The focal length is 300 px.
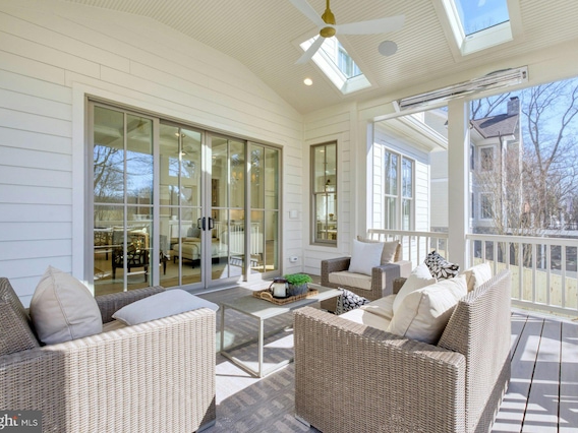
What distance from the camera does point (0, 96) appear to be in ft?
9.59

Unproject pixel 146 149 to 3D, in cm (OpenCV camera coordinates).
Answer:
(-189, -88, 400)

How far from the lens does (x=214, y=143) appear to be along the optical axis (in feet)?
15.6

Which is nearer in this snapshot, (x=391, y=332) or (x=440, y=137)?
(x=391, y=332)

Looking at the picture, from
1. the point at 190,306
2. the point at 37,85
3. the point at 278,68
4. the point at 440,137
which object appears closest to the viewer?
the point at 190,306

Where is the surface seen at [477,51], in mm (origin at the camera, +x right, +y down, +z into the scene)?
(2387, -2088, 3687)

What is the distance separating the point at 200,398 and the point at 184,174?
11.1 ft

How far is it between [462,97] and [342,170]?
6.87 feet

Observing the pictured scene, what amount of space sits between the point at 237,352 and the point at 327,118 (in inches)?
172

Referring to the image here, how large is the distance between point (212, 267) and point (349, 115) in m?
3.49

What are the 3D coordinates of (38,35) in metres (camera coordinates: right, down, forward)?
(-2.55, -1.85, 3.10)

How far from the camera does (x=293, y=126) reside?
5777mm

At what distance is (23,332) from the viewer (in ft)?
4.03

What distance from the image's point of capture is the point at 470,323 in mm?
1282

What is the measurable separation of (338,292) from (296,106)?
13.0 feet

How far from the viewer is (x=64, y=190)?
327 centimetres

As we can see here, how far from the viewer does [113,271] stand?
12.2 ft

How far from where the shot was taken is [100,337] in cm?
135

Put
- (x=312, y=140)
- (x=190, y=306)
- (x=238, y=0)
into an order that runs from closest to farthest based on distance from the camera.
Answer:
(x=190, y=306) → (x=238, y=0) → (x=312, y=140)

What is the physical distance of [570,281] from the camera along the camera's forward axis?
3583mm

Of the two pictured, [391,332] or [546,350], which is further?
[546,350]

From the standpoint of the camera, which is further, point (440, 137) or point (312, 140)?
point (440, 137)

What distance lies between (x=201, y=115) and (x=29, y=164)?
83.9 inches
